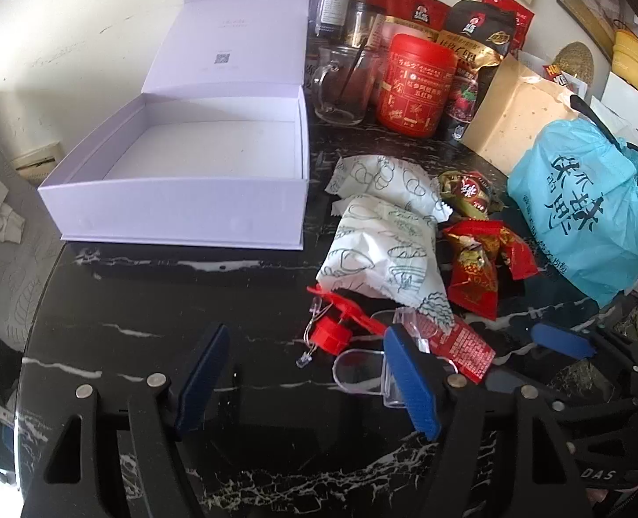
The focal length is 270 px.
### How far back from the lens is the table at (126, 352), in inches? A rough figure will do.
5

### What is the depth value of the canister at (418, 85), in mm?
293

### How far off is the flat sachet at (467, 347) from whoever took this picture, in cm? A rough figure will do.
15

